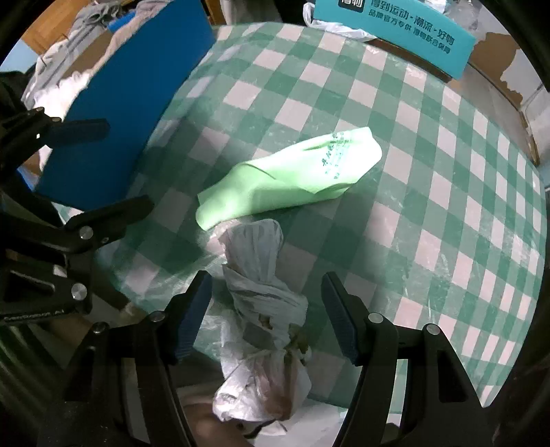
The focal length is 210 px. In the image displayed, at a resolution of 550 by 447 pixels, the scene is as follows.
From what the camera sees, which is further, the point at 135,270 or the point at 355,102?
the point at 355,102

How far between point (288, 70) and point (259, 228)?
0.20 meters

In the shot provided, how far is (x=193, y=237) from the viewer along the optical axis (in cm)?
17.7

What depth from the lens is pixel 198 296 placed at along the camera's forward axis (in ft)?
0.31

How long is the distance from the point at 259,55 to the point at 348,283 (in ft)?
0.89

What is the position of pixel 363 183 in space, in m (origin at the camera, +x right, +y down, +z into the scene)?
(0.090, -0.037, 0.179)

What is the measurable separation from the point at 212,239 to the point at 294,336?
102 mm

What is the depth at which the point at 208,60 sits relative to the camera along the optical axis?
0.23 meters

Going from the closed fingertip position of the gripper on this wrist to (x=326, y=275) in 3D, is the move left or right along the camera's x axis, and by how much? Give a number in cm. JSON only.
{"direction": "right", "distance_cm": 3.1}

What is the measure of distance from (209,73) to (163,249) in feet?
0.70

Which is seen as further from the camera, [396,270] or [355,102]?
[355,102]

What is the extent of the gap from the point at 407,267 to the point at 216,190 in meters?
0.19

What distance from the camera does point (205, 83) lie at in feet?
0.67

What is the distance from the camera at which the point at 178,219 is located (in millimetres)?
180

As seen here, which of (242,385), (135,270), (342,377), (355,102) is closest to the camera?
(242,385)

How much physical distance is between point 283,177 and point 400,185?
0.12m

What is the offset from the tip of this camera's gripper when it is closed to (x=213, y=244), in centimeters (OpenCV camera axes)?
(-4.6, -1.8, 4.6)

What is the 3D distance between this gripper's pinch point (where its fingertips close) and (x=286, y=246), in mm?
51

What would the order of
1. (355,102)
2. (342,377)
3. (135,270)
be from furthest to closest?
1. (355,102)
2. (135,270)
3. (342,377)

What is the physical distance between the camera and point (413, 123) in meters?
0.18

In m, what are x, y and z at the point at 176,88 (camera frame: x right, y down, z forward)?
(-0.117, -0.174, 0.218)

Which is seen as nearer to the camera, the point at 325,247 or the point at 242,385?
the point at 242,385

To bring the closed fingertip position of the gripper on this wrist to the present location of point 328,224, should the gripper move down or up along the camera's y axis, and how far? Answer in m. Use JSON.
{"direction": "up", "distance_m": 0.035}

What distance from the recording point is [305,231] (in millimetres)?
176

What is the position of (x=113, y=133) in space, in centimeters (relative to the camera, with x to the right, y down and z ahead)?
(-15.2, -8.8, 15.8)

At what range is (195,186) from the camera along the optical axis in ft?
0.60

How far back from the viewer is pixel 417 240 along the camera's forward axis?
0.16 meters
